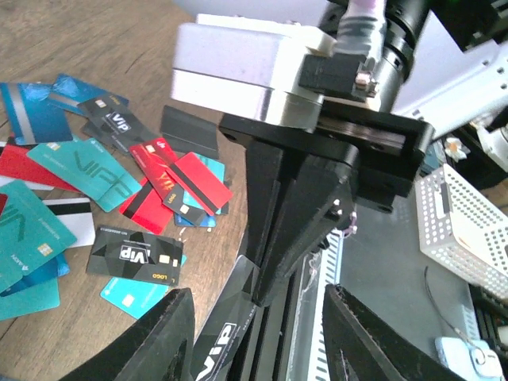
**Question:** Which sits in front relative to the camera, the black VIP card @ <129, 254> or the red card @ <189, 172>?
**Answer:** Closer: the black VIP card

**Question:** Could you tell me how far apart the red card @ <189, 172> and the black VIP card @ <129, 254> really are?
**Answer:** Roughly 0.137 metres in a straight line.

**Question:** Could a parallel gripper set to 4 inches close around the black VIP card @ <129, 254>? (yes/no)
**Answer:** Yes

